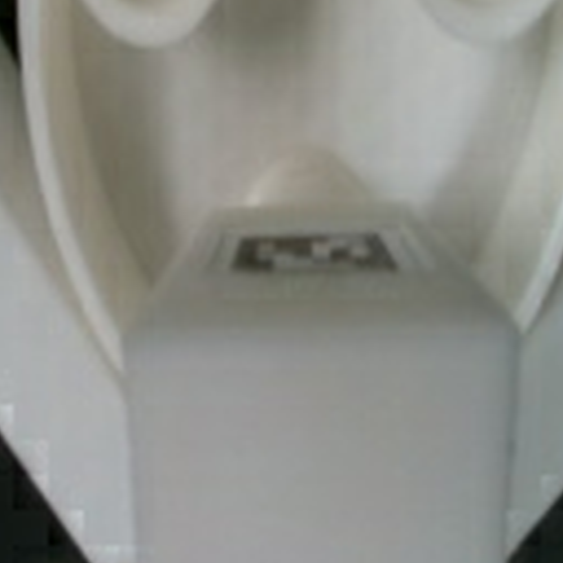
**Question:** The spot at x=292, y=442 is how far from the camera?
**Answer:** around 6.8 centimeters

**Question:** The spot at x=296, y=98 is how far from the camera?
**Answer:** around 14.5 centimeters

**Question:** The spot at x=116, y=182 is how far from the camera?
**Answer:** around 14.7 centimeters

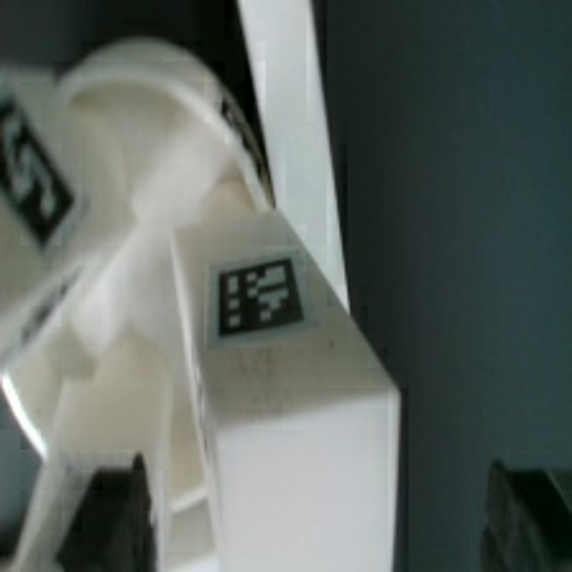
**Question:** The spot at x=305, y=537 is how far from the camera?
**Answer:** around 8.2 centimeters

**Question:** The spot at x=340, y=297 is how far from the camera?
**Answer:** around 14.7 centimeters

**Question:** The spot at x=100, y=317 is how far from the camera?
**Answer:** around 16.4 centimeters

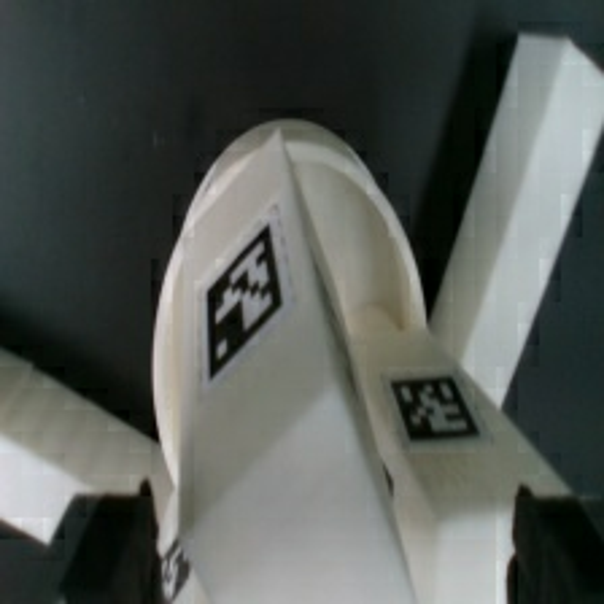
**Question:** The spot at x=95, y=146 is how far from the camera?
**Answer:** around 16.5 centimeters

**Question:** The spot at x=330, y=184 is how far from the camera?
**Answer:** around 16.6 centimeters

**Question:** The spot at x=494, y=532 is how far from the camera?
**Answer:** around 10.1 centimeters

